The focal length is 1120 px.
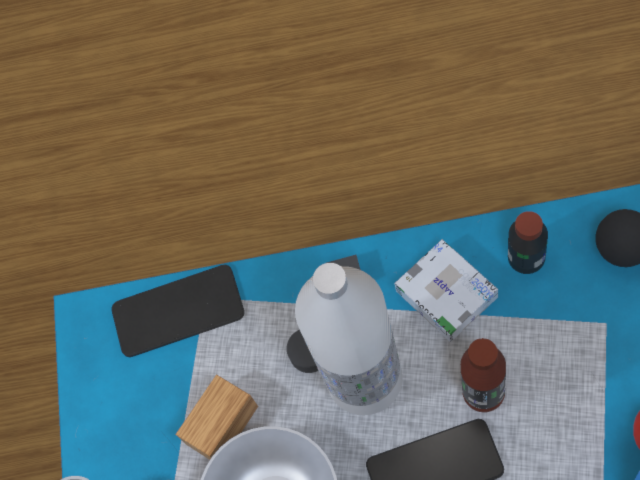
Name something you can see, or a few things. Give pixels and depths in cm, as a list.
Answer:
- phone (177,310): 135.6 cm
- ball (620,238): 125.7 cm

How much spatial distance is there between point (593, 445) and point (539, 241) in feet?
0.759

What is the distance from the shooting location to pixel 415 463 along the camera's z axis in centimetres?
124.2

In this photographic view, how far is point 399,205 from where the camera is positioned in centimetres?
225.3

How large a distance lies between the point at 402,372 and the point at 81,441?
384mm

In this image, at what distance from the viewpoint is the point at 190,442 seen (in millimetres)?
1244

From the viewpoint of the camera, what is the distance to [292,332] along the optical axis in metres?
1.333

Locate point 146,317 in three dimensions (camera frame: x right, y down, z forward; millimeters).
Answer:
(-210, 94, 1358)

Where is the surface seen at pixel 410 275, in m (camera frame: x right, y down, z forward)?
(0.106, 0.041, 1.312)

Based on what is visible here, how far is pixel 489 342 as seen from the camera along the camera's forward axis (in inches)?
45.07

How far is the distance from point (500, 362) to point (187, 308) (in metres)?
0.398

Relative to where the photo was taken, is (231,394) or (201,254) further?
(201,254)

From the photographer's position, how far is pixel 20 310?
227.6 centimetres

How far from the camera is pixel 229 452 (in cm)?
124.7

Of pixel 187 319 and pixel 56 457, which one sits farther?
pixel 56 457

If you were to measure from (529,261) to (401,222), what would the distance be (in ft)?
3.136

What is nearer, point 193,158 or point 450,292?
point 450,292

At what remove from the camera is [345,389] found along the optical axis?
46.84 inches
